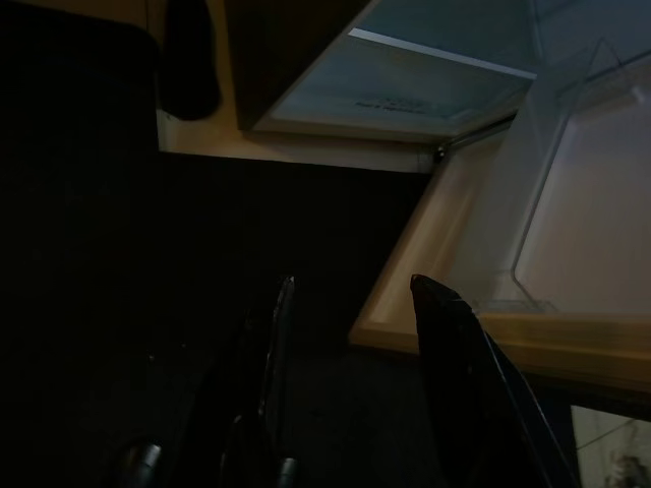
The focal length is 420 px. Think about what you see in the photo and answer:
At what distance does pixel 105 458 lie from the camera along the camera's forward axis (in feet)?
1.721

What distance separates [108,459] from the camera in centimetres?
52.6

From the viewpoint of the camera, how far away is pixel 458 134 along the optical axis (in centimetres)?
86.5

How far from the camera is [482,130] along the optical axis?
833mm

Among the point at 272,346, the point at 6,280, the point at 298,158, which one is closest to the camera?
the point at 272,346

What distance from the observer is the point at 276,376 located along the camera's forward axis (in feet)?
0.244

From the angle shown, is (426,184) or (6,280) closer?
(6,280)

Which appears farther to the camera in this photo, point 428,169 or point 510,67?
point 428,169

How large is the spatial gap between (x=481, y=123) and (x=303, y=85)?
16.12 inches

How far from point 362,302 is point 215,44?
523mm

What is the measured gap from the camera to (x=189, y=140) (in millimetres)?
658

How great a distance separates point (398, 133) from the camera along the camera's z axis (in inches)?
32.03

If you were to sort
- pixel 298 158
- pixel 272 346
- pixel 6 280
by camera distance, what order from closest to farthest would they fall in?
1. pixel 272 346
2. pixel 6 280
3. pixel 298 158

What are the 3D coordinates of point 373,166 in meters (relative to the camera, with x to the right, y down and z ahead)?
(0.090, -0.152, 0.830)

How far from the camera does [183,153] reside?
2.139ft

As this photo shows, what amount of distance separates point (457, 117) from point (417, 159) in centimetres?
13.1

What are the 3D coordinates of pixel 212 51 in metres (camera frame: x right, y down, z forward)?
(-0.199, -0.326, 0.702)

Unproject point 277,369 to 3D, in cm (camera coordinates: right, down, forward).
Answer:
(-0.9, 2.3, 7.5)

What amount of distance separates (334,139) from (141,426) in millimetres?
574

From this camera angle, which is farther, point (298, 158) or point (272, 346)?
point (298, 158)

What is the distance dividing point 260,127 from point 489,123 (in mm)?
451

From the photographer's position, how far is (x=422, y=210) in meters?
0.820

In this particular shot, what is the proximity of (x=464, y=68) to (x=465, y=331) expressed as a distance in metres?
0.592
